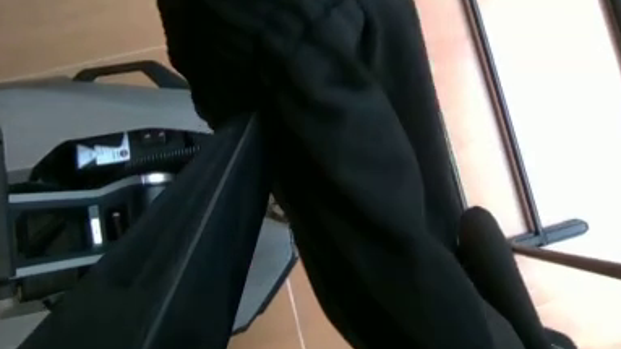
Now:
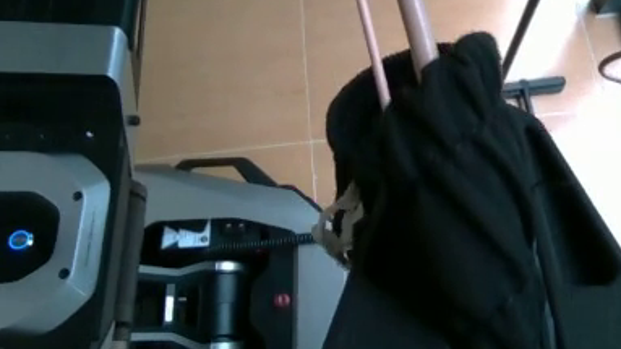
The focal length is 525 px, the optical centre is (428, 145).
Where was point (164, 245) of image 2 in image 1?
[81, 165]
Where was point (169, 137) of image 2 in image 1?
[63, 43]
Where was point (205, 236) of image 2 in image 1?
[124, 150]
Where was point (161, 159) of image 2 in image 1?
[63, 69]
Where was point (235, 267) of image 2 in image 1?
[165, 177]
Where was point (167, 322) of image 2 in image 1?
[97, 244]
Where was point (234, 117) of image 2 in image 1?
[137, 12]
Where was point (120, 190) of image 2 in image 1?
out of view
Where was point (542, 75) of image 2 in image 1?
out of view
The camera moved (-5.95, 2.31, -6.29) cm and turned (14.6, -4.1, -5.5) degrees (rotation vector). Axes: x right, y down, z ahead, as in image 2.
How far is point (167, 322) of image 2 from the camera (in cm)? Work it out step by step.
In image 1: (97, 244)
Lens distortion: small
With the camera's turn undone = (97, 244) rotated by (-14.6, 4.1, 5.5) degrees = (110, 352)
Disparity in x = 110 - 167 = -57 px
Pixels from centre = 110 - 428 = -318 px
Depth = (focal length * move right - pixels from centre * move ahead) / disparity = (525 * (-5.95) - (-318) * (-6.29)) / (-57) = (-3123.75 - 2000.22) / (-57) = -5123.97 / (-57) = 89.9 cm
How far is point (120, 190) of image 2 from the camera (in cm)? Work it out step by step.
In image 1: out of view, so can't triangulate
Estimated depth: about 43.9 cm
